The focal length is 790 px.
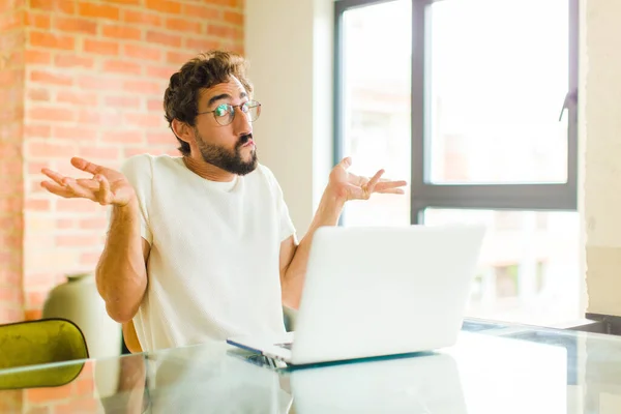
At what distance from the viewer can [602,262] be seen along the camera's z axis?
8.04ft

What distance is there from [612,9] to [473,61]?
0.96 metres

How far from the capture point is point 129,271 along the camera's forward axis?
190 cm

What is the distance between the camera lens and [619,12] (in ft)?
7.89

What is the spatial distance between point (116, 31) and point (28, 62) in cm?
46

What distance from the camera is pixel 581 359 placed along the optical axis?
138cm

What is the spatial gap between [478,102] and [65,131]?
5.85 ft

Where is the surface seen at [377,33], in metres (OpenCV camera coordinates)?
(0.32, -0.83, 3.77)

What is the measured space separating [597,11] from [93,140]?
2.17 meters

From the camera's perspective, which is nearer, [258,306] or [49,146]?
[258,306]

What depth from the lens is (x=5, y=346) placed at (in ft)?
5.37

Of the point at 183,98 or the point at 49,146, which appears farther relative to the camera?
the point at 49,146

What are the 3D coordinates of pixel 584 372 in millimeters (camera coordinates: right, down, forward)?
(440, 265, 1263)

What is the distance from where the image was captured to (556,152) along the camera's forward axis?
3.03 m

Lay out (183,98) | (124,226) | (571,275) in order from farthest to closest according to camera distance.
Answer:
(571,275)
(183,98)
(124,226)

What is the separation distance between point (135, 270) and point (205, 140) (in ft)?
1.41

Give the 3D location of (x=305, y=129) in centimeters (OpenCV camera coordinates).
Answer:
(-2, -37, 378)

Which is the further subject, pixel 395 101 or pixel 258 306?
pixel 395 101

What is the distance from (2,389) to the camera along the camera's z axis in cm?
114

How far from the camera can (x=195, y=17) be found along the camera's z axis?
153 inches

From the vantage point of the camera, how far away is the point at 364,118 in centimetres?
385

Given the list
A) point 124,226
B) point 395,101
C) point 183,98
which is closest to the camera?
point 124,226

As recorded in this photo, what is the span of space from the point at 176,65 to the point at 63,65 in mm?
591
